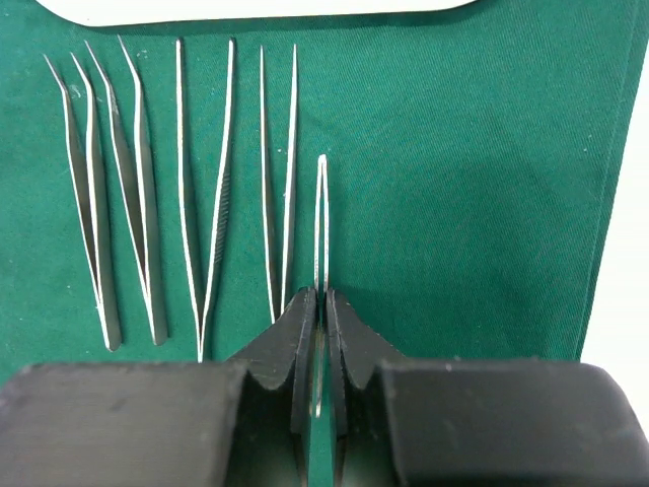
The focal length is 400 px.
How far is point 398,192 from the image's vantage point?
14.0 centimetres

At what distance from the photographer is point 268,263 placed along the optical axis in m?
0.152

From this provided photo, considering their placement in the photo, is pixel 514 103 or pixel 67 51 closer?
pixel 514 103

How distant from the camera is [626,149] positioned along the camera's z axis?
0.126 metres

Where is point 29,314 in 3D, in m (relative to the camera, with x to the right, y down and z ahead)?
(-0.134, 0.033, 0.181)

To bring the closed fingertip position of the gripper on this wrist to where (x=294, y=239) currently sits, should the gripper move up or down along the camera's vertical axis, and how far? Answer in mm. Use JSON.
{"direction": "up", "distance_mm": 20}

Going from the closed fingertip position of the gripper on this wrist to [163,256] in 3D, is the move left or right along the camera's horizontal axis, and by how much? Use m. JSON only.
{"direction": "left", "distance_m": 0.061}

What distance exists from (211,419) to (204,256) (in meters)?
0.130

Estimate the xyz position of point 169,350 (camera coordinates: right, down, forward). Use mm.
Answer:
(-65, 46, 170)

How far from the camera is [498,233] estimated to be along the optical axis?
0.137m

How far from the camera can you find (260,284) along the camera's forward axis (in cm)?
15.6

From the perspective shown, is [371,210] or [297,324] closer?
[297,324]

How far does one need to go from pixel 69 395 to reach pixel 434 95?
0.131m

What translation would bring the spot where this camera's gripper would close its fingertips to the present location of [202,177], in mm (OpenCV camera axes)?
(-43, -44, 3)

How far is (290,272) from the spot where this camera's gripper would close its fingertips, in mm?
12

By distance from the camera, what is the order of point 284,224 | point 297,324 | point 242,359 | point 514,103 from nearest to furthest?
point 242,359 → point 297,324 → point 514,103 → point 284,224

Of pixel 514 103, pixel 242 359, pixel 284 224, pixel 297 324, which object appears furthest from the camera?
pixel 284 224

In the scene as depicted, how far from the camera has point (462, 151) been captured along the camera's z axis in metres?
0.134

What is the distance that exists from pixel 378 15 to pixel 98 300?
0.511ft

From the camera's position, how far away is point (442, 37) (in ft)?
0.422

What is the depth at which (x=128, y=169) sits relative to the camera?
0.514 ft

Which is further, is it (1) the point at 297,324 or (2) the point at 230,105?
(2) the point at 230,105

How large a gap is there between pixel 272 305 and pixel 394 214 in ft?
0.192

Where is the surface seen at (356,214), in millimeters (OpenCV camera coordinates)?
(12, -10, 144)

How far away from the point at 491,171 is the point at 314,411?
0.113 metres

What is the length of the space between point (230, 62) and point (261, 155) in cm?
3.4

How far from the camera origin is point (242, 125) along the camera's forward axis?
145mm
